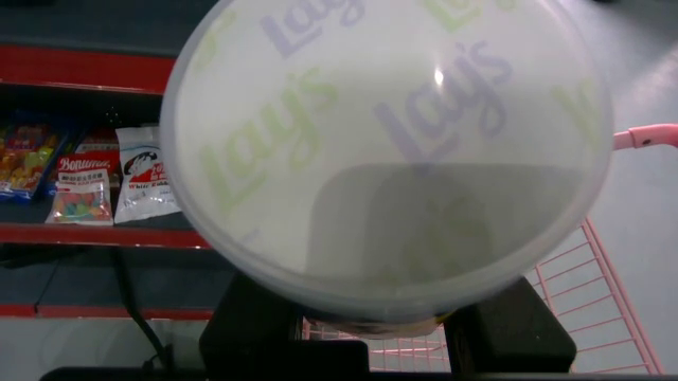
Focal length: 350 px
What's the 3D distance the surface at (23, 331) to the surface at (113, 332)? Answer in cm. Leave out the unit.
25.1
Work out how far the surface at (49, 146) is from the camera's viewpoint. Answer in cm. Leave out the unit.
75.8
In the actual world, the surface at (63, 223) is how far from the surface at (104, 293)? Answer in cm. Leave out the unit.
41.6
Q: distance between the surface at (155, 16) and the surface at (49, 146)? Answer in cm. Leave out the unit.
54.3
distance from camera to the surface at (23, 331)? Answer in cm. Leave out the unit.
100.9
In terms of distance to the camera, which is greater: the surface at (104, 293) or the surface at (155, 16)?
surface at (104, 293)
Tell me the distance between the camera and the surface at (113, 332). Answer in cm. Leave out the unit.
101.7
